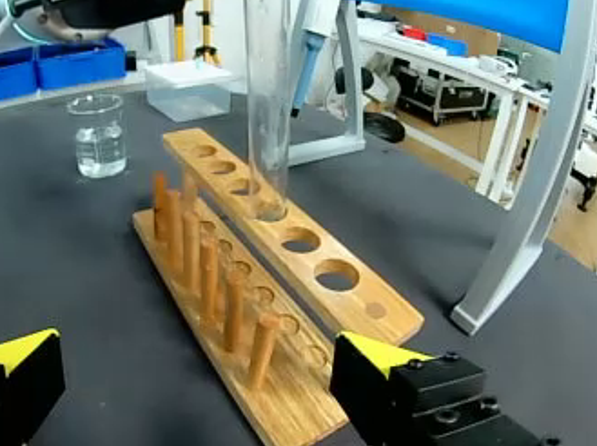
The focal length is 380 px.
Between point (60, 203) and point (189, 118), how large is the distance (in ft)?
0.89

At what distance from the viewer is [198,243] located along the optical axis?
0.23 m

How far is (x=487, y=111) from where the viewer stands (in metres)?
3.61

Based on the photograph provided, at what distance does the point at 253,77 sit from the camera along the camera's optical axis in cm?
16.9

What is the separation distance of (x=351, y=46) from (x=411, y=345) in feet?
1.11

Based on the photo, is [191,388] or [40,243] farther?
[40,243]

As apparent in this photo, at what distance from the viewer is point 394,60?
3.13m

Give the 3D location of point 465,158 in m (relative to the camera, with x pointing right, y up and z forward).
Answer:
(1.027, 0.361, 2.139)

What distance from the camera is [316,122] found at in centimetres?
59.7

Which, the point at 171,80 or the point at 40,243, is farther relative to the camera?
the point at 171,80

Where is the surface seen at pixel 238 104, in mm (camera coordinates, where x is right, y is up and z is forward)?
(-98, 205, 633)

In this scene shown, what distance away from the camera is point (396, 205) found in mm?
412

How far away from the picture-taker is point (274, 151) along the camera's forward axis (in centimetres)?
19.0

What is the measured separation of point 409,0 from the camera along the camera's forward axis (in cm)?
28.3

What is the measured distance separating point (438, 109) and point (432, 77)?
27.6cm

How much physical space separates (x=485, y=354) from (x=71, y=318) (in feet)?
1.00

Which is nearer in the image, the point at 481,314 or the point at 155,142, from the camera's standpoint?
the point at 481,314

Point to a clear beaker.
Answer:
(95, 135)
